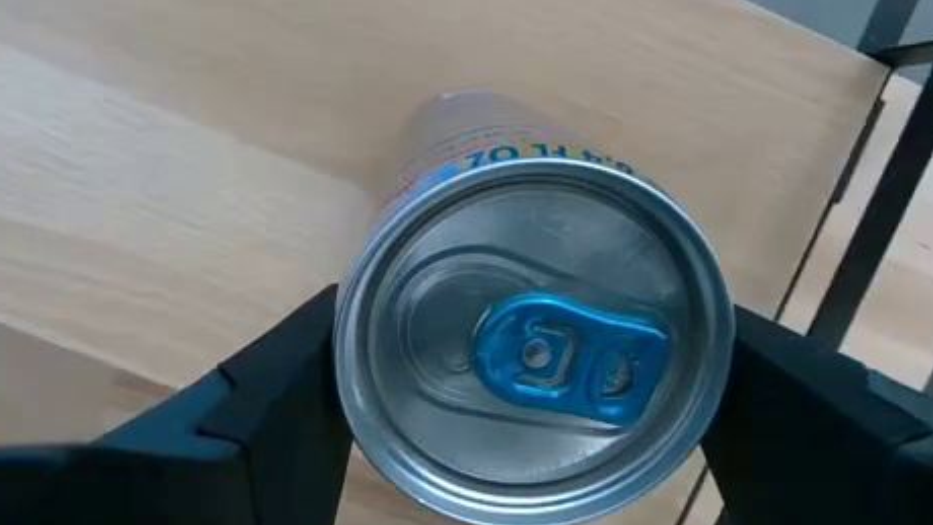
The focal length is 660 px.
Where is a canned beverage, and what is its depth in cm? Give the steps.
Pixel: (534, 329)
Edge pixels: (461, 518), (605, 154)
Span in the image = sqrt((605 - 461)**2 + (518 - 154)**2) = 391 px
Physical span ~ 5.0 cm
Distance from the camera = focal length * physical span / span in the image = 660 * 5.0 / 391 = 8.4 cm
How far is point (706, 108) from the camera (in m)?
0.222
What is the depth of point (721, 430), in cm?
8.8
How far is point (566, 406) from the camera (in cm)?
8.5
